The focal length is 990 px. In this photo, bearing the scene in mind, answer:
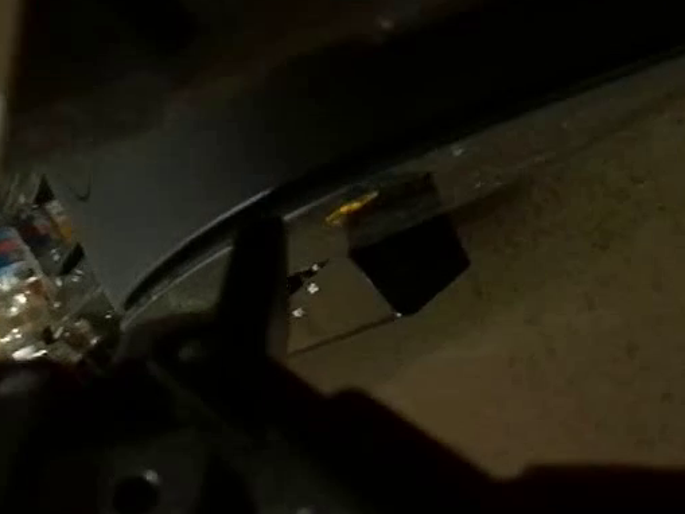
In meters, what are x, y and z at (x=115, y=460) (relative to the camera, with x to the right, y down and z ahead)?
(-0.025, 0.023, 0.113)

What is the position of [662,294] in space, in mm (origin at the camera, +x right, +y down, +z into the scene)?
(179, 20, 547)

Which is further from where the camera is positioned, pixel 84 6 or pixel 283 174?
pixel 283 174

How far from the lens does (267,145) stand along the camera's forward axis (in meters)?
0.247

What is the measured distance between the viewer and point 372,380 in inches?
34.58

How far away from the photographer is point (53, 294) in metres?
1.301

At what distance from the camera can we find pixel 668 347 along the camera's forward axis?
0.562m

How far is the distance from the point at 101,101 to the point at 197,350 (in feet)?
0.103

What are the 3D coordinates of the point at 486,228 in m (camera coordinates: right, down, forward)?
(0.096, -0.020, 0.655)

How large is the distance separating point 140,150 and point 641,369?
1.305 feet

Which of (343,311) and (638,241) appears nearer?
(638,241)

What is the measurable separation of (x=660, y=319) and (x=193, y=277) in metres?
0.350

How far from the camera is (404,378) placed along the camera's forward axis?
2.715 ft

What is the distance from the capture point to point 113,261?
0.331 meters

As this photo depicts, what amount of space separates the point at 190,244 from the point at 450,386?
20.74 inches

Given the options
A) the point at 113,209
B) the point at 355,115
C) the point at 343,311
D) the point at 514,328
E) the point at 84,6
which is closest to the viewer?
the point at 84,6

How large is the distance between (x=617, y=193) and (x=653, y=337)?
0.295 feet

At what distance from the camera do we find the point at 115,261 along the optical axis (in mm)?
331

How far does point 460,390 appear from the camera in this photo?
765 millimetres

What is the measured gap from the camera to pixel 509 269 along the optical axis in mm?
653

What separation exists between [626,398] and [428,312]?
0.619 feet

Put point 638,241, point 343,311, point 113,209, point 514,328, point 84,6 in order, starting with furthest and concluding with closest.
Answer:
point 514,328, point 343,311, point 638,241, point 113,209, point 84,6

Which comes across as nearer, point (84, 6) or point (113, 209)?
point (84, 6)
